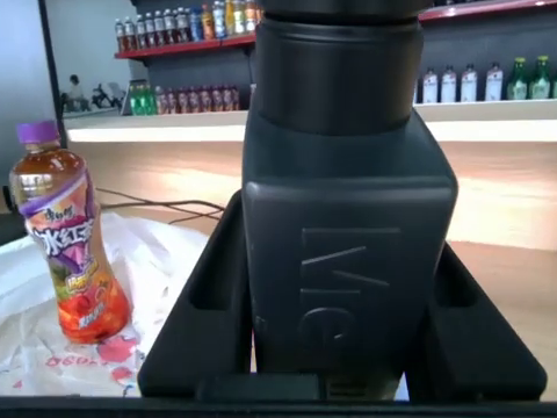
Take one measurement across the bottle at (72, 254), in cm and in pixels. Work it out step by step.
Actual size ≈ 21.6 cm
Endpoints: (32, 123), (100, 341)
Size in pixels = √((100 − 32)² + (341 − 123)²) = 228 px
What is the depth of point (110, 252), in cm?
41.6
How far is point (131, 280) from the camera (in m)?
0.411
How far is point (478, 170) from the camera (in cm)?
47.0
